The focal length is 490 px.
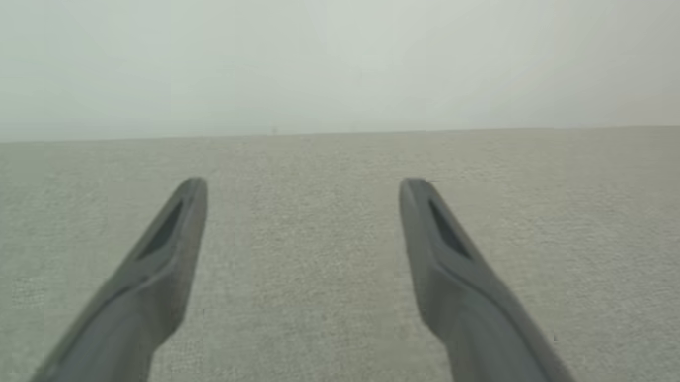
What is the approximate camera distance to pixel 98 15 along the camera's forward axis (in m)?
0.451

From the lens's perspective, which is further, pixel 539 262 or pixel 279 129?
pixel 279 129

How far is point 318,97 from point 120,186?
12.43 inches

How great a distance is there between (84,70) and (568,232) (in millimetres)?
465

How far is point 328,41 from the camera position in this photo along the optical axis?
543 mm

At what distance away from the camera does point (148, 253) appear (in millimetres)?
84

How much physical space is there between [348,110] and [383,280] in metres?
0.366

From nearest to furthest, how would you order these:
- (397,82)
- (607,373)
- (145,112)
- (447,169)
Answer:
(607,373), (447,169), (145,112), (397,82)

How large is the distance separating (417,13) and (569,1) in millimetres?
207

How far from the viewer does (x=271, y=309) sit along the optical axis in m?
0.234

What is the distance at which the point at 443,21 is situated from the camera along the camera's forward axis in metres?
0.575

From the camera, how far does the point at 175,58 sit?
1.630 ft

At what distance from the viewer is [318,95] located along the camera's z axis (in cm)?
57.5

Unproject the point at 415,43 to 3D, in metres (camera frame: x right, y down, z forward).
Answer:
(0.090, -0.177, 0.579)

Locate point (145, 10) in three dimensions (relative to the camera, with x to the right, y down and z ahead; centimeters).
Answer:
(-19.5, -18.3, 46.4)

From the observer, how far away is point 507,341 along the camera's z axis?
7.0 centimetres

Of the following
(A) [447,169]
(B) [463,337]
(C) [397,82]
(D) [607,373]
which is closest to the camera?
(B) [463,337]

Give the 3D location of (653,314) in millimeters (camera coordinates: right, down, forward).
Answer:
(174, 69, 277)

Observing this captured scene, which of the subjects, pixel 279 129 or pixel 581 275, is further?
pixel 279 129

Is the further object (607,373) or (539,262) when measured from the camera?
(539,262)

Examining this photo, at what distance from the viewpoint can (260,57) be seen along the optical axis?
0.527m

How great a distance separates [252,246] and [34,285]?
0.112 m

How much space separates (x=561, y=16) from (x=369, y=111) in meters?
0.271
